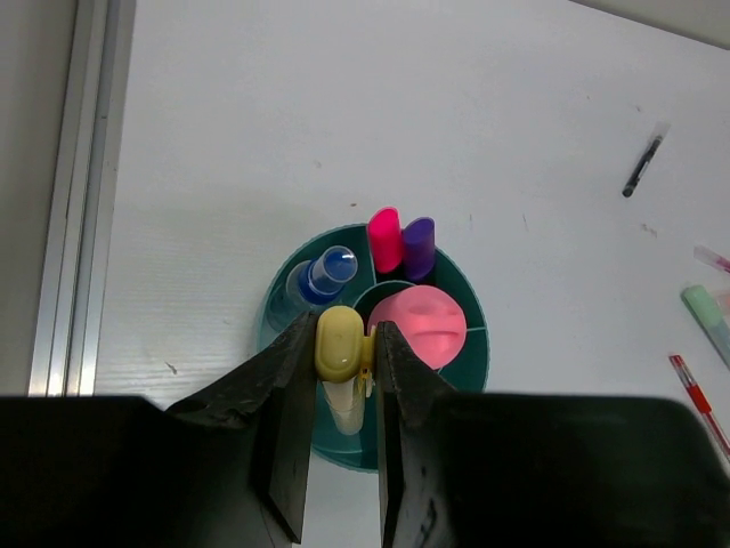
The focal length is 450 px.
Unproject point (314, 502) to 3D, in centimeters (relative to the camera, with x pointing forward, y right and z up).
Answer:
(31.9, -3.6, -16.1)

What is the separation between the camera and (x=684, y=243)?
52.4cm

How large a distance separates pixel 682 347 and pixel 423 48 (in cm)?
42.2

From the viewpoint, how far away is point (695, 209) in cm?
54.6

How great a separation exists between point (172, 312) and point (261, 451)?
0.27 meters

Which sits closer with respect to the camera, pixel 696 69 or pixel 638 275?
pixel 638 275

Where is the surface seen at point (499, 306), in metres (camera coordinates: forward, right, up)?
(0.414, 0.124, -0.026)

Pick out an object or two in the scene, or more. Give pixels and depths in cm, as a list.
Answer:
- blue-capped tube [332,271]: 20.0 cm
- pink highlighter [384,239]: 26.6 cm
- purple marker [419,244]: 26.8 cm
- yellow highlighter [339,360]: 13.3 cm
- teal cup [479,363]: 29.0 cm

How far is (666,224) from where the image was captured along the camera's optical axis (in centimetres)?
52.2

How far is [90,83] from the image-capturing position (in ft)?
1.19

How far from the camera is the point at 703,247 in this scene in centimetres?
53.2

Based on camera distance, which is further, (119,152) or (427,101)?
(427,101)

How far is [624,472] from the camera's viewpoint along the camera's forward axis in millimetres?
31

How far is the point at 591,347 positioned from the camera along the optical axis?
43.8 cm

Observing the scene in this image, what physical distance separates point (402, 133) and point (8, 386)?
0.36 metres

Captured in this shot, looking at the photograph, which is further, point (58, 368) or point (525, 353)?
point (525, 353)

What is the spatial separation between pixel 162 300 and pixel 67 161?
0.14 metres

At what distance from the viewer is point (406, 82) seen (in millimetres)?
446
